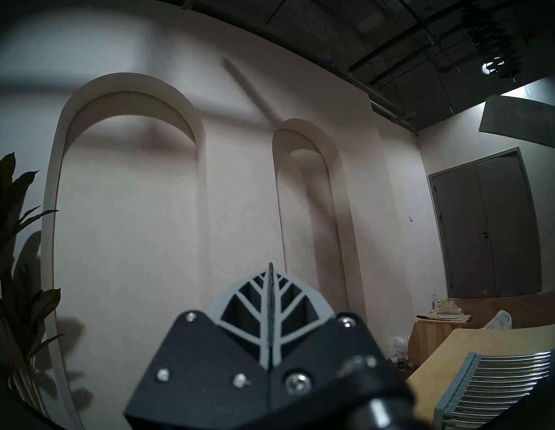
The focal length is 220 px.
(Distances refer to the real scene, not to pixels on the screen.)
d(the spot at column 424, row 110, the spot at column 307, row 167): 4.03 metres
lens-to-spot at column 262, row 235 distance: 1.43 metres
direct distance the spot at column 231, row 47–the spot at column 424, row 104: 4.54 metres
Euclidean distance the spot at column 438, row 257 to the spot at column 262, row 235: 3.41 metres
